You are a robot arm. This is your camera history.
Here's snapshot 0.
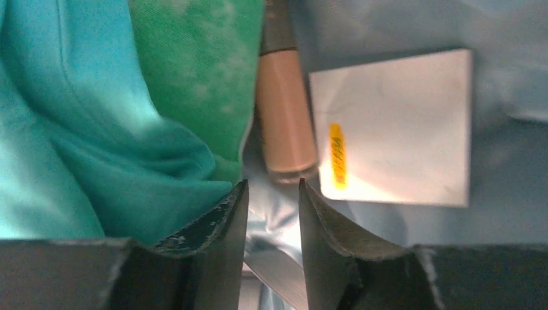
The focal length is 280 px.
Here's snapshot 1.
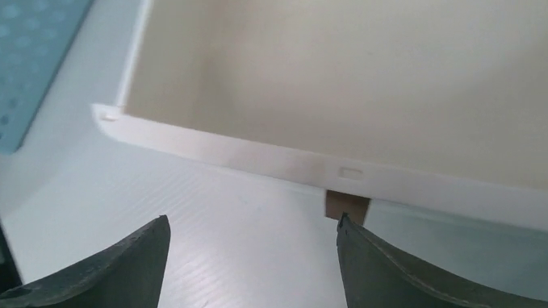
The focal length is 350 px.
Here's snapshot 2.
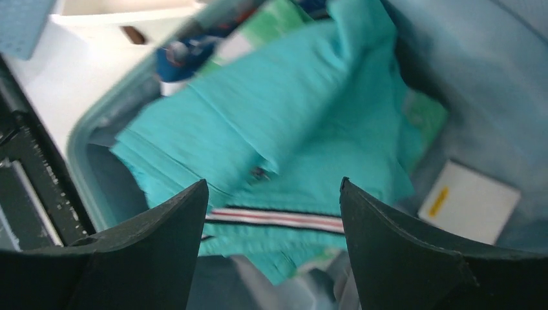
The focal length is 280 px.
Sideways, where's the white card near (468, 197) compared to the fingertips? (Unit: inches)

8.6 right

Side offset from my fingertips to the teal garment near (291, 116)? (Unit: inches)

0.5 right

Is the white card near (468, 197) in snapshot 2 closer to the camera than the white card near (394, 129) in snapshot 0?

nope

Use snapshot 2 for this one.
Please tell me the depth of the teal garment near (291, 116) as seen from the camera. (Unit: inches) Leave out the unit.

8.0

